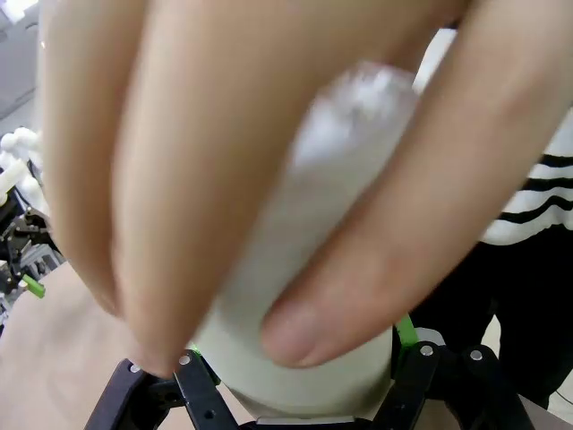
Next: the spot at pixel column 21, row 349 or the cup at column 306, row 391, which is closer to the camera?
the cup at column 306, row 391

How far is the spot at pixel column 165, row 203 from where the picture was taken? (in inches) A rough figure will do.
roughly 2 in

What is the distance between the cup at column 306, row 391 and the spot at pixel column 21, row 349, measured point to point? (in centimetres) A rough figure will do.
roughly 62 cm

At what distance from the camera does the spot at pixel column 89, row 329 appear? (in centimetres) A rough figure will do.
roughly 41 cm

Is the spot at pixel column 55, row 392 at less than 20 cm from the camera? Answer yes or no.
no

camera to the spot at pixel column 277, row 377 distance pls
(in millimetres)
roughly 84 mm

